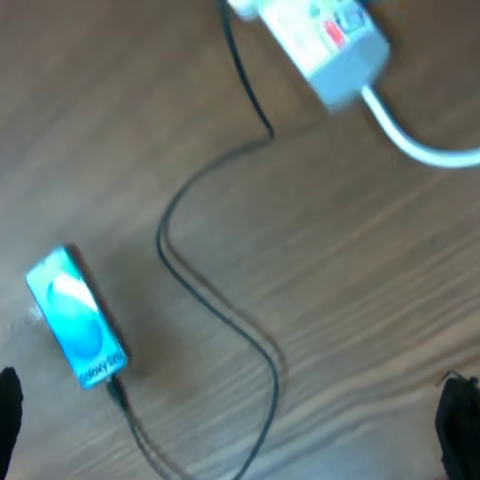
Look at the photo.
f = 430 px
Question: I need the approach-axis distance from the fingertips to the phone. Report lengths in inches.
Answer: In the gripper's forward direction, the gap from the tips to the phone measures 12.4 inches.

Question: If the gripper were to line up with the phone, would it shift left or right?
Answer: The lateral correction needed for the phone is to the left.

